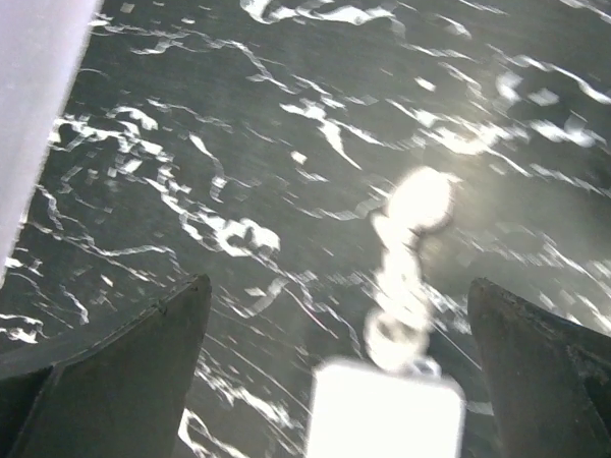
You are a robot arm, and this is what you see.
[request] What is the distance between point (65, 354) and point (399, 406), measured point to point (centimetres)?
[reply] 18.4
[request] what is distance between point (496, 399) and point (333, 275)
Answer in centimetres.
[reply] 16.0
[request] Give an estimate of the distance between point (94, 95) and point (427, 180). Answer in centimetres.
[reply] 25.8
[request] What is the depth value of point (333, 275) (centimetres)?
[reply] 27.2
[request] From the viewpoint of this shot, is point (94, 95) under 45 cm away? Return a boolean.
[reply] true
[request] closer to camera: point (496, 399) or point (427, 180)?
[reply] point (496, 399)
